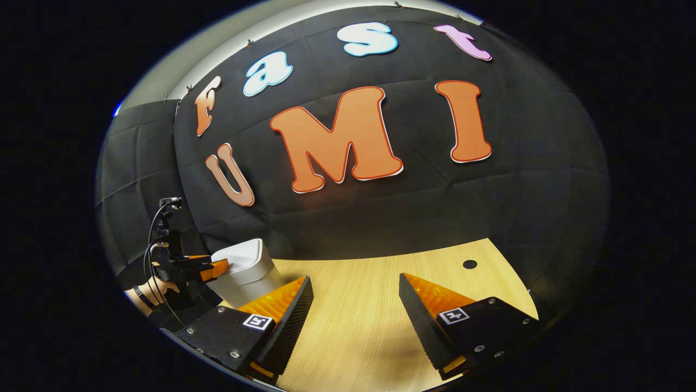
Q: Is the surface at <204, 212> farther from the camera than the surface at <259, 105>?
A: Yes
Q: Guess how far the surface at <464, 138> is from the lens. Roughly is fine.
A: It's about 421 mm away.
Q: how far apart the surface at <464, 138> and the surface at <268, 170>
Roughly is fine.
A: Just about 666 mm.
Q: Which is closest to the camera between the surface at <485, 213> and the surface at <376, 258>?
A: The surface at <485, 213> is nearer.
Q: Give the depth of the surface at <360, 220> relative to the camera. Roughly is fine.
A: The camera is 610 mm from the surface at <360, 220>.
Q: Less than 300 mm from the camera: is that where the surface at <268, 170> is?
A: No
